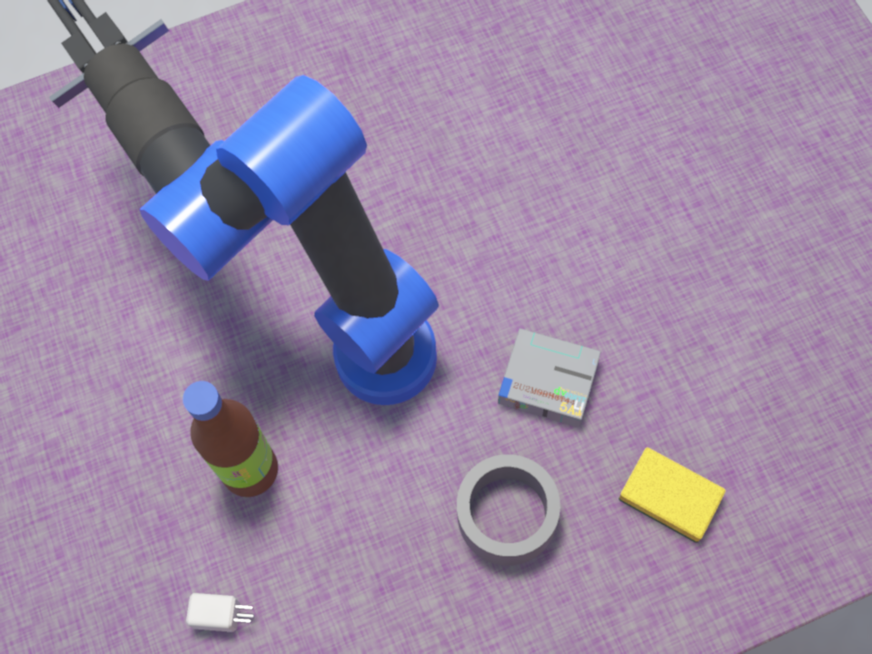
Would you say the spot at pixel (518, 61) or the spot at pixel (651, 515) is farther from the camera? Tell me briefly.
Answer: The spot at pixel (518, 61), I'd say.
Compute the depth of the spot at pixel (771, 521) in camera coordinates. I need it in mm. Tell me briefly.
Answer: Close to 1171 millimetres.
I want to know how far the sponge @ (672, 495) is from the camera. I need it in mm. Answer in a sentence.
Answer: The depth is 1160 millimetres.
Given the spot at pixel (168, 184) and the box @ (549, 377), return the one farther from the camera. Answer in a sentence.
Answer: The more distant is the box @ (549, 377).
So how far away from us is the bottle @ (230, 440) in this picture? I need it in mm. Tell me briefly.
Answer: About 1054 millimetres.
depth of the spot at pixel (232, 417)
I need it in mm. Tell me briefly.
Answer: Maybe 1046 millimetres.
